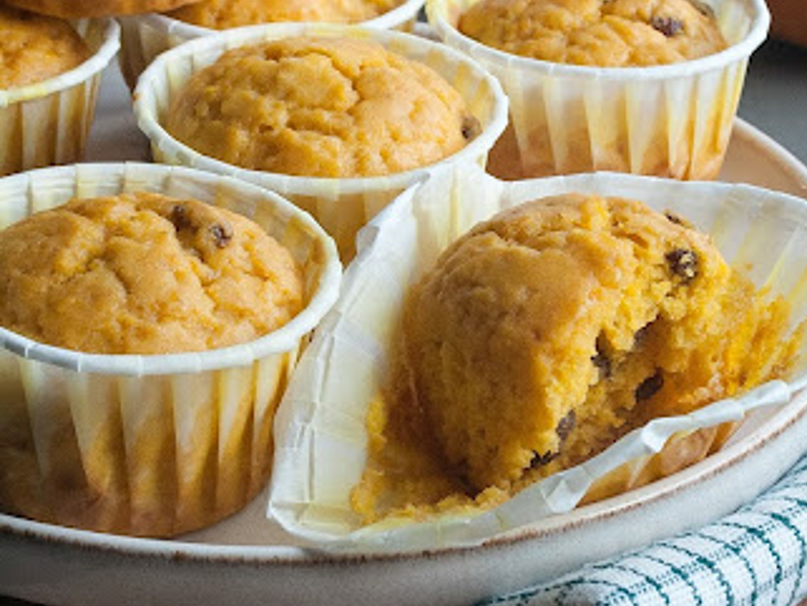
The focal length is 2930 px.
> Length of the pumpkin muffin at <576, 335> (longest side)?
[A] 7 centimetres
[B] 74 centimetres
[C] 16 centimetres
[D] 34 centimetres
[A] 7 centimetres
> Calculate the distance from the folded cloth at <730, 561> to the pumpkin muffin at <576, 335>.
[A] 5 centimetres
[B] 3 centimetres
[A] 5 centimetres
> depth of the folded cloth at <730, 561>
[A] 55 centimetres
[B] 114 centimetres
[A] 55 centimetres
